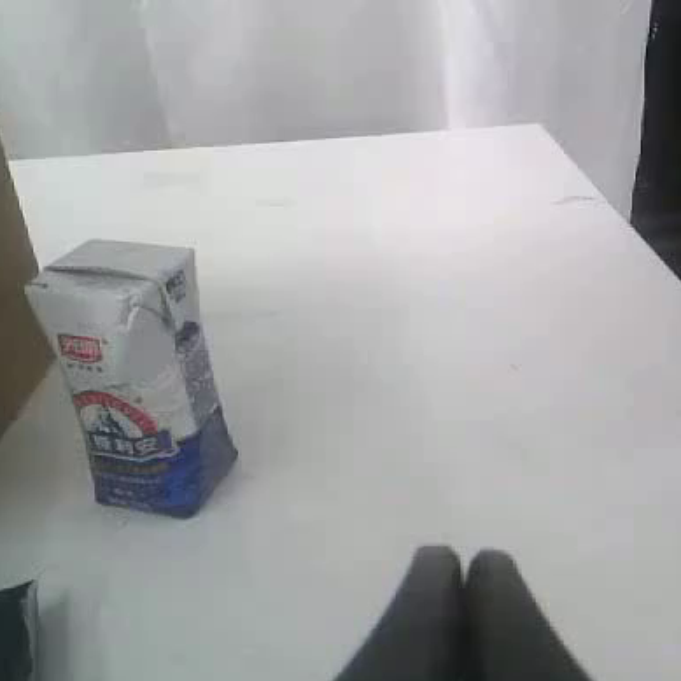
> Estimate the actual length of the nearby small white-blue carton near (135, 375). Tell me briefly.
Around 0.110 m, longest side.
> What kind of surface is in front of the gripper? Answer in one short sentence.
It is a flat white tabletop.
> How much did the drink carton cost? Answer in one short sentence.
I can't tell its price from the photo.
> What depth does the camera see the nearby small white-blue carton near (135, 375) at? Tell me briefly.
Looks like 0.315 m.
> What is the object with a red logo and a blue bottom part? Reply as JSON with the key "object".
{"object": "drink carton"}
